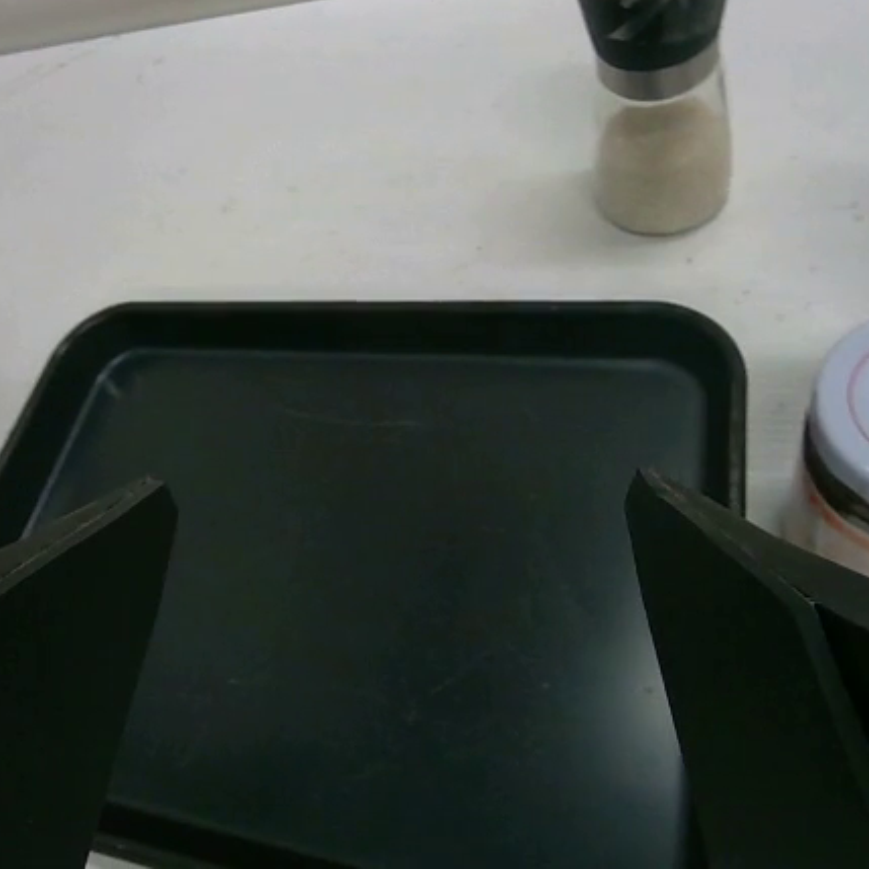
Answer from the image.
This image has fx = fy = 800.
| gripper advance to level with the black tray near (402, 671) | 0.03m. |
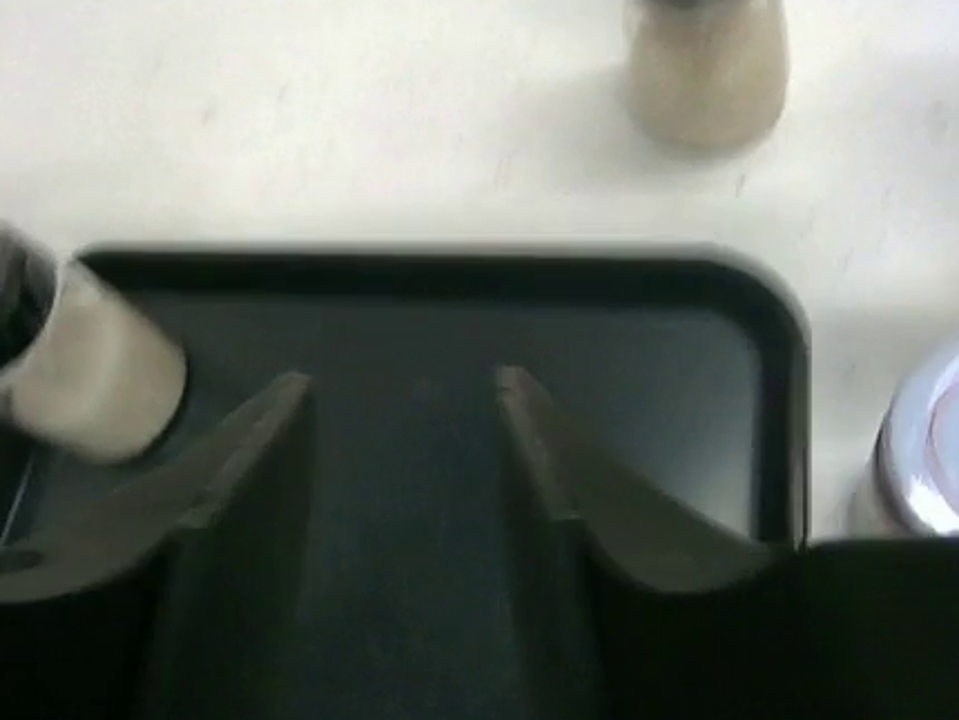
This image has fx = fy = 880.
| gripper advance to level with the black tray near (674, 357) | 0.11m. |
